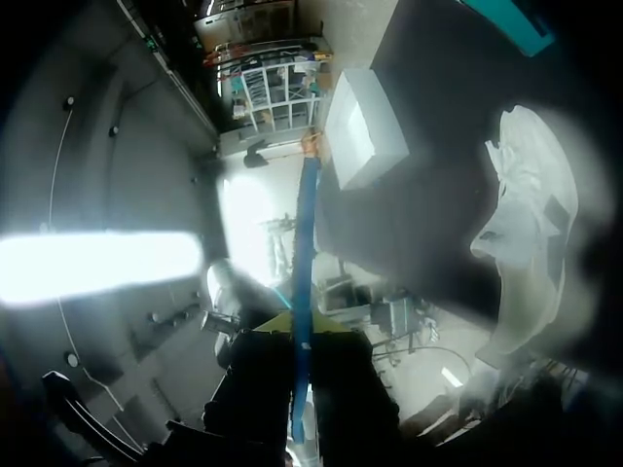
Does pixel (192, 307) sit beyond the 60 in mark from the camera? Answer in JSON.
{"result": true}

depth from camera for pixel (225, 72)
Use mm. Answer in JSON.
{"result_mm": 2335}

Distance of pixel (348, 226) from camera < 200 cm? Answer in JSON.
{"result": true}

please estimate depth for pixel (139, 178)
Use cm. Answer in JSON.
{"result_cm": 231.0}

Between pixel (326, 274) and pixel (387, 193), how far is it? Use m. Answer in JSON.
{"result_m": 4.551}

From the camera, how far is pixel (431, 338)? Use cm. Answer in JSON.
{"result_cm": 154.8}

